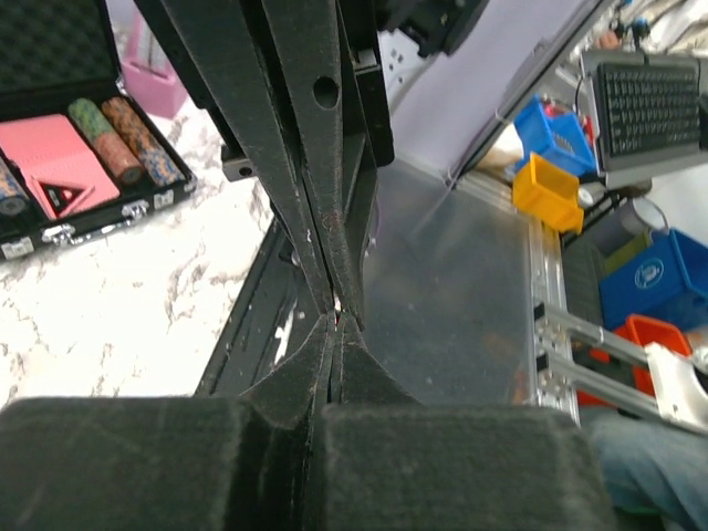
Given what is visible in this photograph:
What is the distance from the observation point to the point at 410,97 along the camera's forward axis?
84.8 centimetres

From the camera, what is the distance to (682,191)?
8.083 feet

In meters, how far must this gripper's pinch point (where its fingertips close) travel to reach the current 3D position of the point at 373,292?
0.568

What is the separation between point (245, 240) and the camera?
0.668 meters

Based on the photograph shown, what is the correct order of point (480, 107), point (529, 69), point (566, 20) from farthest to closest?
point (480, 107)
point (529, 69)
point (566, 20)

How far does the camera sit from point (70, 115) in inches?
24.59

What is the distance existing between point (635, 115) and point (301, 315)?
1.865ft

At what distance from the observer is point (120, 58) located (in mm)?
677

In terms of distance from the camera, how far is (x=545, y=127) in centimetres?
103.1

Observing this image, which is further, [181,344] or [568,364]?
[568,364]

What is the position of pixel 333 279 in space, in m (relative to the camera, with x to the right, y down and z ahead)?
(-0.008, 0.003, 0.152)

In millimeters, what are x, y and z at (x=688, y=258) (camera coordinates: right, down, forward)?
(1598, -60, 2063)

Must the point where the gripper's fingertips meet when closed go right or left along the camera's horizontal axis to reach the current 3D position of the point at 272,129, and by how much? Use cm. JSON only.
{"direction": "left", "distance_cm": 2.1}

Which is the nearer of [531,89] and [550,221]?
[531,89]

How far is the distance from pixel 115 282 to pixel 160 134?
0.248m

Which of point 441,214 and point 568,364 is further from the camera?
point 441,214

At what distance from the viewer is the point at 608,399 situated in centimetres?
79.8

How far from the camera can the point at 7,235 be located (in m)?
0.492

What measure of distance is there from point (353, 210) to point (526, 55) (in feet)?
2.383

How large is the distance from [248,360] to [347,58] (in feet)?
1.595

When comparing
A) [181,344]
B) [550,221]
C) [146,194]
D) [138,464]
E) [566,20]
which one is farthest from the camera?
[550,221]

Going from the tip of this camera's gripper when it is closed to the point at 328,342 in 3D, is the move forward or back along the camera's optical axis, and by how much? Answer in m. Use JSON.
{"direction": "back", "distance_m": 0.032}

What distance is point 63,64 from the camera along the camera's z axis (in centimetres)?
61.8

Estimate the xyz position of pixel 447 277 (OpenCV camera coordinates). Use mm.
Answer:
(168, 12, 805)

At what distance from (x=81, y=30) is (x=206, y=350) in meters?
0.492

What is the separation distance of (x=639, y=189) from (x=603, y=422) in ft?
3.859

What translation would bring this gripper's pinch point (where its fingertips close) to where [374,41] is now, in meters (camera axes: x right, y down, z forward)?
(0.013, -0.107, 0.016)
